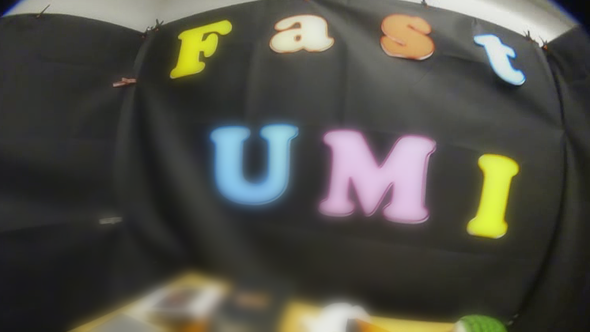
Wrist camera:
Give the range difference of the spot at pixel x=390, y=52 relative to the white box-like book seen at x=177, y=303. The gap is 0.296 m.
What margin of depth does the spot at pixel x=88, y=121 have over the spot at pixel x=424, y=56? 0.132 m, approximately.
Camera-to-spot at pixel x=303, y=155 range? I'd estimate 0.878 m.
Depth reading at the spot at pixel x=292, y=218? Estimated at 0.867 m.
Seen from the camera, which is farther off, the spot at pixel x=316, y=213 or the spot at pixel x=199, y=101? The spot at pixel x=199, y=101, it's more distant.
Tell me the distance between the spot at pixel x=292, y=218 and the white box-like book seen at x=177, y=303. Close to 0.488 m.
